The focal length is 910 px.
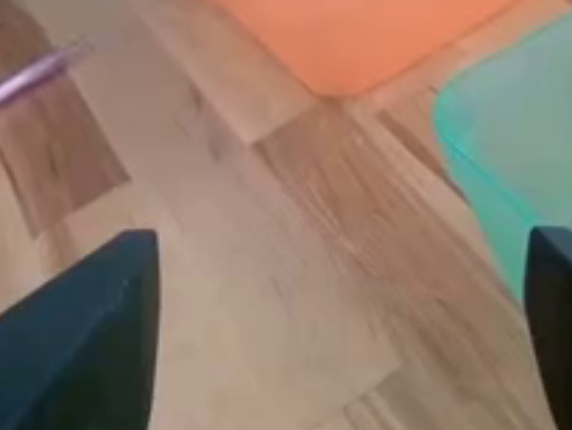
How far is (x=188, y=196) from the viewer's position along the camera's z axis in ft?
1.117

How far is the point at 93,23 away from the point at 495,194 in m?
0.286

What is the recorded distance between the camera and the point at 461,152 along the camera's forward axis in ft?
0.742

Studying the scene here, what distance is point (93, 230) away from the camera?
1.124 ft

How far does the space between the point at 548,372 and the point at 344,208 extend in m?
0.212

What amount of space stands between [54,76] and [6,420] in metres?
0.380

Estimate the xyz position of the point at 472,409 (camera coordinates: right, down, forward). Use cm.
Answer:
(5.0, 5.1, 25.1)

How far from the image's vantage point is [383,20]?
1.077ft

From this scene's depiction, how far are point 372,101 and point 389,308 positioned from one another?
96mm

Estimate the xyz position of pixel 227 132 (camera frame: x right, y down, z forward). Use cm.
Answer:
(-2.3, -3.3, 35.9)

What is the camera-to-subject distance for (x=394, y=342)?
10.74 inches

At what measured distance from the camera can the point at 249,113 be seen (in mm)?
363

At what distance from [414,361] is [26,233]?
16.7 cm

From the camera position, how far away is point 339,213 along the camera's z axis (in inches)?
12.31

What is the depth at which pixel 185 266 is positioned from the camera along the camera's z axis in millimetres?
317

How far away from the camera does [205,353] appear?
29.0 centimetres

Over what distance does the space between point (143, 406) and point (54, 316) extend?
22mm

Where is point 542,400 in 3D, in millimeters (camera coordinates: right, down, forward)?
(68, 48, 247)
